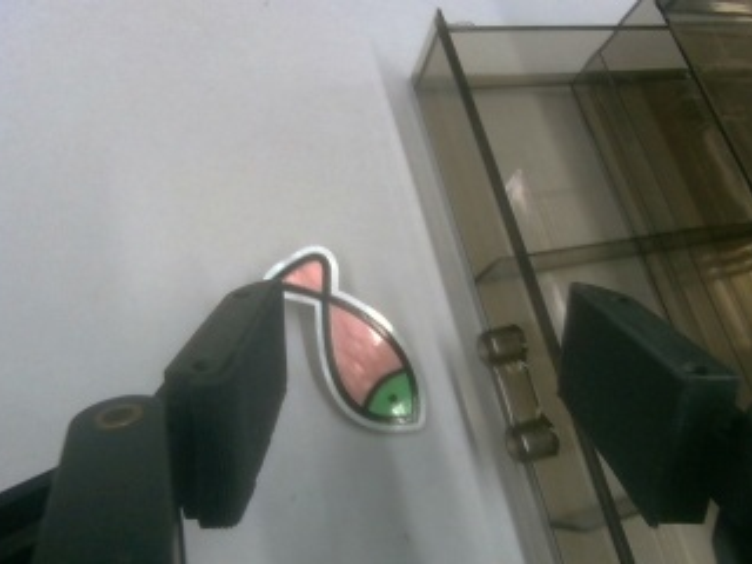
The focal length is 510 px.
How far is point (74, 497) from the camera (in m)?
0.05
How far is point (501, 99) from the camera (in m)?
0.19
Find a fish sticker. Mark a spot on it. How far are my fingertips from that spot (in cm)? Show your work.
Where the fingertips would meet: pixel (417, 311), depth ~ 11.2 cm
Fish sticker: pixel (365, 365), depth ~ 13.8 cm
Forward = object depth - fingertip depth = 13.8 - 11.2 = 2.6 cm
Right of the fingertips ~ -1.2 cm
Down from the fingertips ~ 1.6 cm
Straight-line distance = sqrt(forward**2 + right**2 + down**2) = sqrt(2.6**2 + (-1.2)**2 + 1.6**2) = 3.3 cm
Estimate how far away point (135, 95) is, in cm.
15.3
